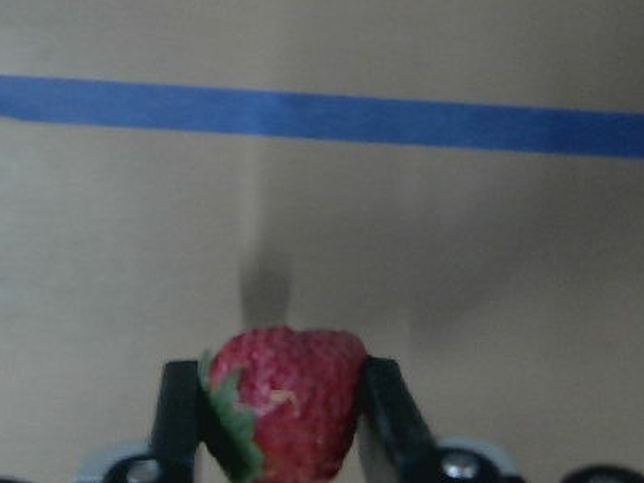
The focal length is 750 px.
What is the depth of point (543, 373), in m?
0.17
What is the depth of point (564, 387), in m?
0.18
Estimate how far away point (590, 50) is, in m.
0.15
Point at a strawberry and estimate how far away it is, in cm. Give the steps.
Pixel: (278, 385)
Edge pixels: (209, 412), (353, 423)
Span in pixels = √((353 - 209)² + (423 - 412)²) = 144 px
Actual span ≈ 2.7 cm
Distance = focal length · actual span / span in pixels = 750 · 2.7 / 144 = 14.1 cm
